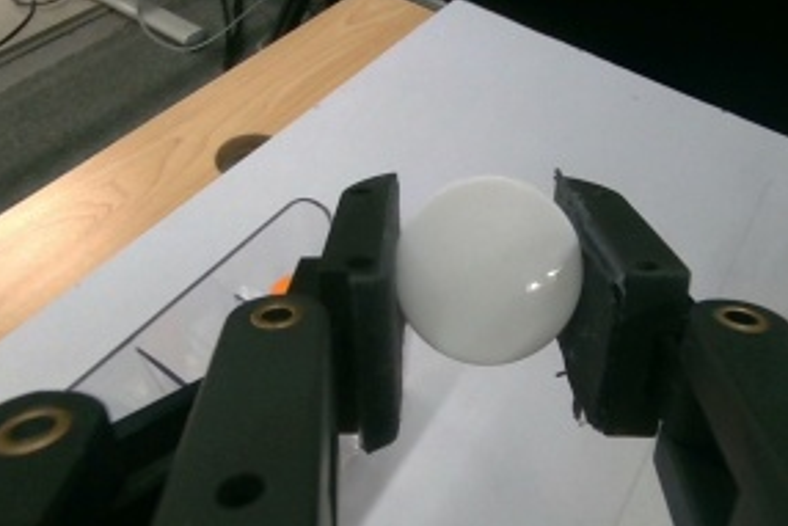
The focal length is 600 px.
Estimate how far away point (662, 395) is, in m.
0.085
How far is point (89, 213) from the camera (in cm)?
38.2
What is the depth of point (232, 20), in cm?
170.7
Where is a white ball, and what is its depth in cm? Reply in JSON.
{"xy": [489, 249], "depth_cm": 9.2}
